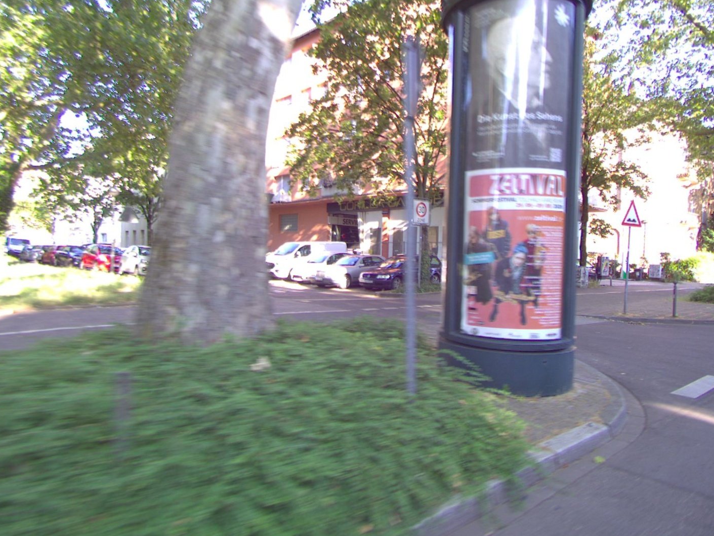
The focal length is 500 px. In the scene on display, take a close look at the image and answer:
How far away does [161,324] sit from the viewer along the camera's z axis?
12.8ft

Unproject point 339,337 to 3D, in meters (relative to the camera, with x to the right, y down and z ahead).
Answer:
(-0.23, 0.88, 6.62)

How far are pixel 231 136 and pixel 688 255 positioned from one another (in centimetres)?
4392

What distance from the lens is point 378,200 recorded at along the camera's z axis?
24816mm

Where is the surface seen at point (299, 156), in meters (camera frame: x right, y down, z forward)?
(-1.96, -3.69, 17.21)

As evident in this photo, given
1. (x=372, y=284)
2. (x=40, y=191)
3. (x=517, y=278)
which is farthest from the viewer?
(x=40, y=191)

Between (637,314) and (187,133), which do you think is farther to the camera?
(637,314)

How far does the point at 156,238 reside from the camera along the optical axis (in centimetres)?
424

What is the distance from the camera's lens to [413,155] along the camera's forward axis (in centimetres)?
353

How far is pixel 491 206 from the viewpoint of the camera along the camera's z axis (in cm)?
526

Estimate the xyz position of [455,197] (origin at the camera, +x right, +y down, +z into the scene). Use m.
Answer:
(1.07, -0.74, 5.47)

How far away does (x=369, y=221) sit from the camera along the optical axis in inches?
1211

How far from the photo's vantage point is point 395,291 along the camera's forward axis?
1845cm

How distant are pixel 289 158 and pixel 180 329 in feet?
42.5

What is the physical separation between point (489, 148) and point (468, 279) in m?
1.35

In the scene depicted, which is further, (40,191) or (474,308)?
(40,191)

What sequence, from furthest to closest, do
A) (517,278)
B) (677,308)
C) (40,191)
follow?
(40,191) → (677,308) → (517,278)

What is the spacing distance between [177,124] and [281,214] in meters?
33.7

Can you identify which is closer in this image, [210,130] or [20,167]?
[210,130]

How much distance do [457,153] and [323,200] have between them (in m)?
28.3

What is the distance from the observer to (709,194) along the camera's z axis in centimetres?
5047

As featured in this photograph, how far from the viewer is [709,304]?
16.1 m

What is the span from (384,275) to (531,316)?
15.1 meters
